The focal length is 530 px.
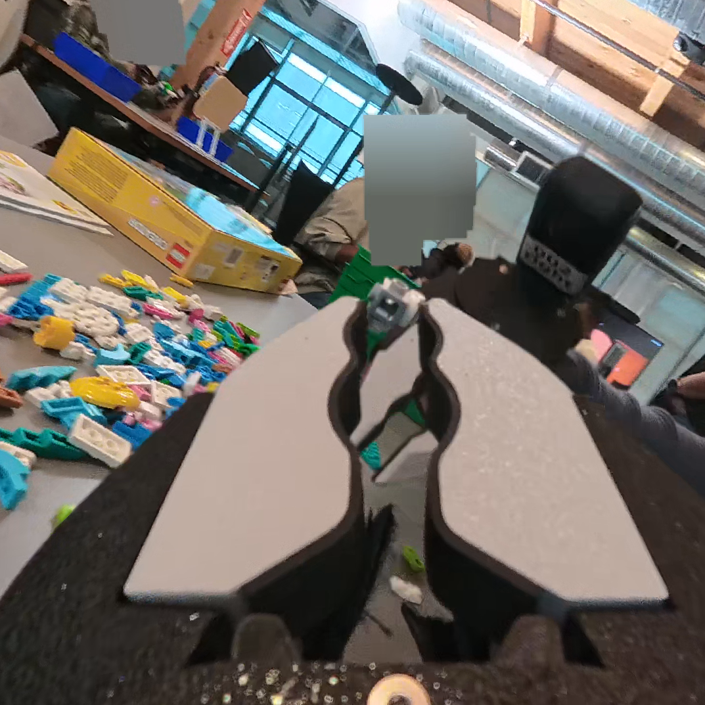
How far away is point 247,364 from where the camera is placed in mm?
104

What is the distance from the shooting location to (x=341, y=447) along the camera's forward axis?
0.084 m

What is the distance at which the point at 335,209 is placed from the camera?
2.059 m

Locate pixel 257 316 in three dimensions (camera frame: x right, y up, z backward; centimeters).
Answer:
(-10.0, 4.0, -59.1)

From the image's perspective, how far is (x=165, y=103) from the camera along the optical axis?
2.954 m

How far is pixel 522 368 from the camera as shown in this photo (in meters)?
0.099

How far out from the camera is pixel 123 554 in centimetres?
7.0

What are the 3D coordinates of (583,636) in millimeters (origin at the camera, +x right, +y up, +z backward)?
(27, -33, -59)

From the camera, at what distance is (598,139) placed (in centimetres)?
457.1

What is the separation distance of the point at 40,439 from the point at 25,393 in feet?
0.111

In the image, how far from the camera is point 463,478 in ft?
0.255

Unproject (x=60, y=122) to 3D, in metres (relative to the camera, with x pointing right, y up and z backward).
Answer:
(-1.285, 1.029, -2.464)

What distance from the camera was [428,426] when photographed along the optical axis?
0.351 ft
